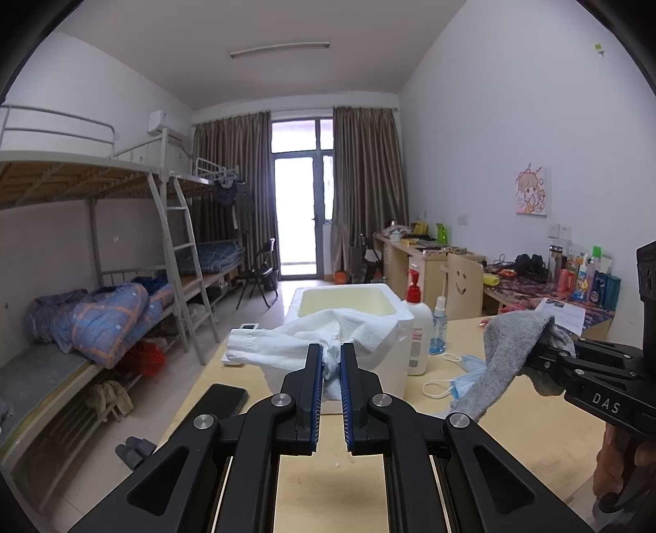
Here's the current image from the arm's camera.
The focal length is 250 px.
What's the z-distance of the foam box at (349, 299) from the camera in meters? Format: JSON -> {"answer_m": 0.45}
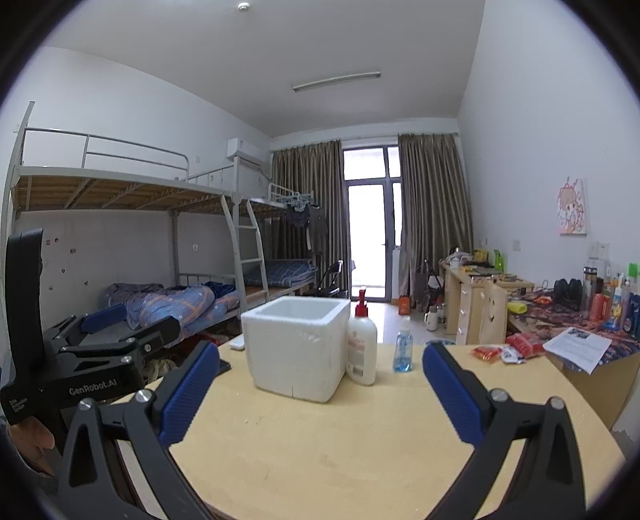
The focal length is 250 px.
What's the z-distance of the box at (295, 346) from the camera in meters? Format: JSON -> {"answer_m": 0.39}
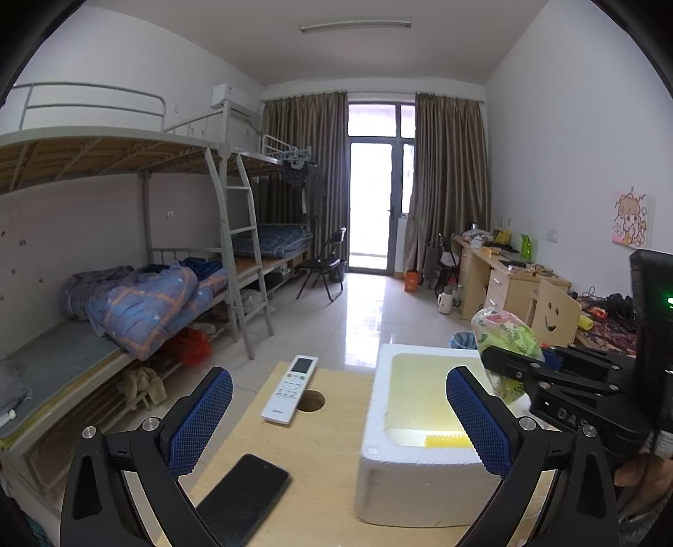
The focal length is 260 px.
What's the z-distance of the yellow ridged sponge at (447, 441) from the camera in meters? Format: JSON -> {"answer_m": 0.28}
